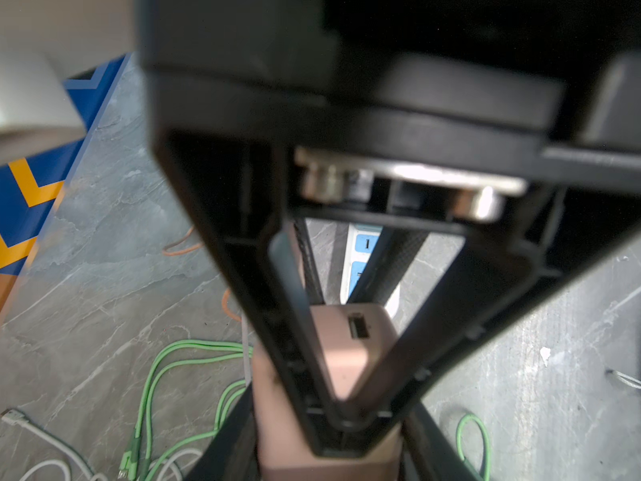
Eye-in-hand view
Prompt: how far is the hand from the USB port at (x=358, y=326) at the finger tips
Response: roughly 33 millimetres

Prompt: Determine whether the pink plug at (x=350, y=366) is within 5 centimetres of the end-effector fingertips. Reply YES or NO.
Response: YES

